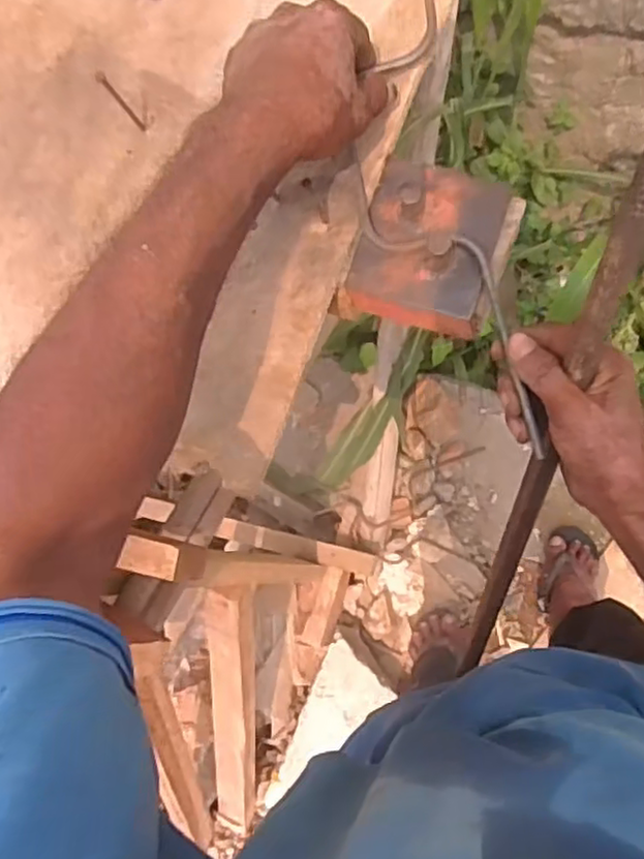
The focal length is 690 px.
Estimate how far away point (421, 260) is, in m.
0.44
